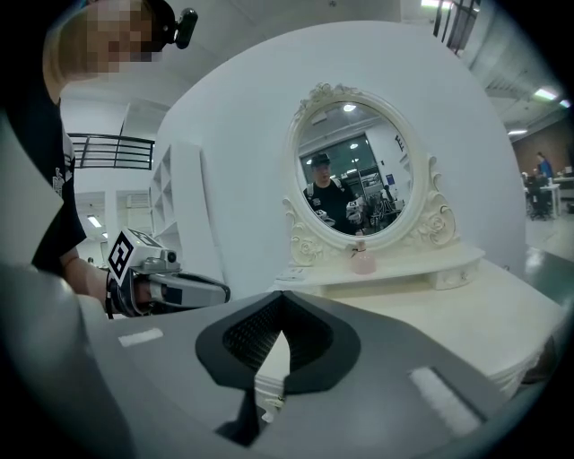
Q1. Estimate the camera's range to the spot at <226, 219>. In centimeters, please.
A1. about 86.7 cm

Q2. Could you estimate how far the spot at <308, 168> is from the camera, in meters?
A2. about 0.554 m

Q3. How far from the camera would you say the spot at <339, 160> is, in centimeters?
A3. about 49.5 cm

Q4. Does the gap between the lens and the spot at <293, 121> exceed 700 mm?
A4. no

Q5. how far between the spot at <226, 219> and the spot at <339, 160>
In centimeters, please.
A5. about 75.1 cm

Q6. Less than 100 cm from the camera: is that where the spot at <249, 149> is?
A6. yes

